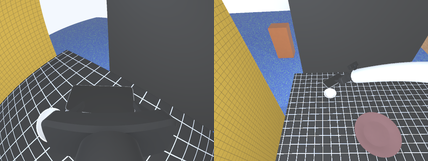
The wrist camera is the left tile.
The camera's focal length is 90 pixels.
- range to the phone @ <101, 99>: 19.7 centimetres
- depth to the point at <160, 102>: 19.0 centimetres
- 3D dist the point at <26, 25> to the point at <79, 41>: 221.3 centimetres
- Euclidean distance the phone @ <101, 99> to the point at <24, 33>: 56.3 centimetres
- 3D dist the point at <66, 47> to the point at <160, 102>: 250.4 centimetres
